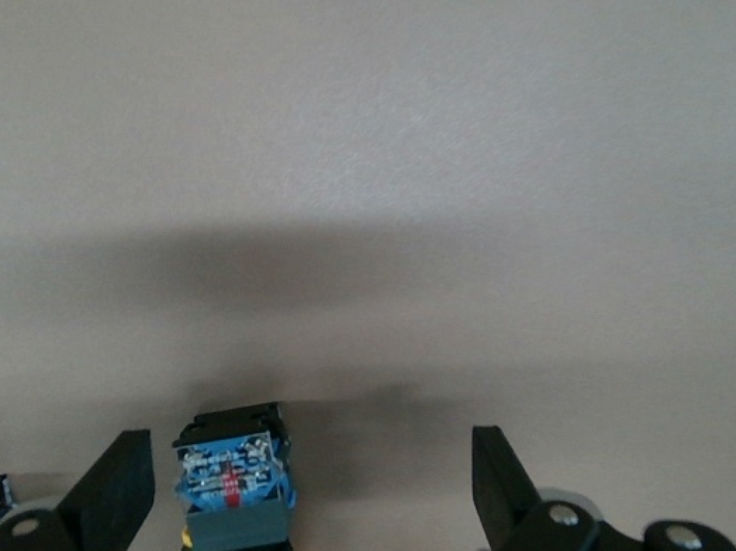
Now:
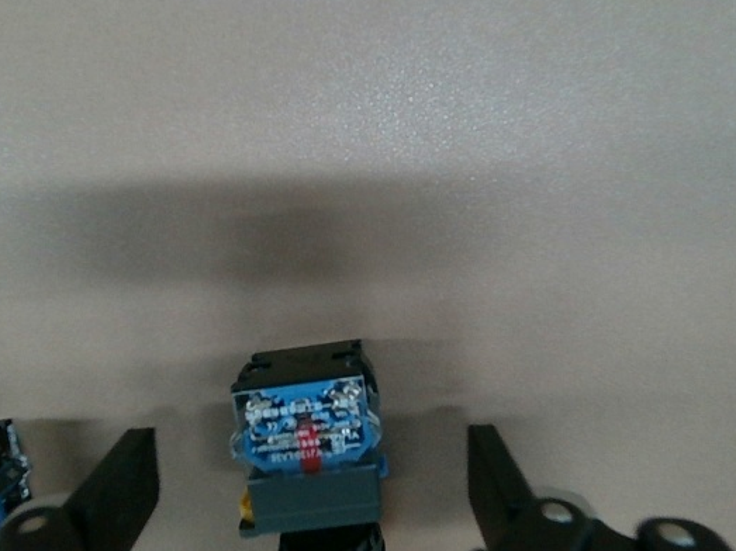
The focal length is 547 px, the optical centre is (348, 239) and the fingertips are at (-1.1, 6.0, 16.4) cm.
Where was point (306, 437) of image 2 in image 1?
[228, 479]
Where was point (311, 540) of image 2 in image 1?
out of view
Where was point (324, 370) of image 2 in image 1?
[243, 428]
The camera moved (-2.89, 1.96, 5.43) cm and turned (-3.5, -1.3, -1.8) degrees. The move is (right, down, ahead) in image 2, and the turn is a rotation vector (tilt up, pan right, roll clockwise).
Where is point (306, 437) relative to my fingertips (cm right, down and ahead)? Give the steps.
In image 1: (228, 479)
Lens distortion: small
Without the rotation = (228, 479) rotated by (3.5, 1.3, 1.8) degrees = (237, 436)
Parallax in x = 237 - 306 = -69 px
Pixels from centre = 237 - 348 = -111 px
Depth = (focal length × move right - pixels from centre × move ahead) / parallax = (547 × (-2.89) - (-111) × 5.43) / (-69) = (-1580.83 - (-602.73)) / (-69) = -978.1 / (-69) = 14.2 cm
Right of the camera = (x - centre x) × depth / focal length = (306 - 348) × 14.2 / 547 = -1.1 cm
Down from the camera = (y - centre y) × depth / focal length = (437 - 239) × 14.2 / 547 = 5.1 cm
From the fingertips = (right, down, depth) - fingertips = (-1.1, 5.1, 14.2) - (-1.1, 6.0, 16.4) = (0.0, -0.9, -2.2) cm
Would the fingertips close on that exact spot? maybe
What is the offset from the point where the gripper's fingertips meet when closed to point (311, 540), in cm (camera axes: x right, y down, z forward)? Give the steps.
In image 1: out of view, so can't triangulate
Depth by eye ≈ 14.5 cm
Right of the camera = (x - centre x) × depth / focal length = (311 - 348) × 14.5 / 547 = -1.0 cm
Down from the camera = (y - centre y) × depth / focal length = (540 - 239) × 14.5 / 547 = 8.0 cm
From the fingertips = (right, down, depth) - fingertips = (-1.0, 8.0, 14.5) - (-1.1, 6.0, 16.4) = (0.1, 2.0, -1.9) cm
Would the fingertips close on that exact spot? no
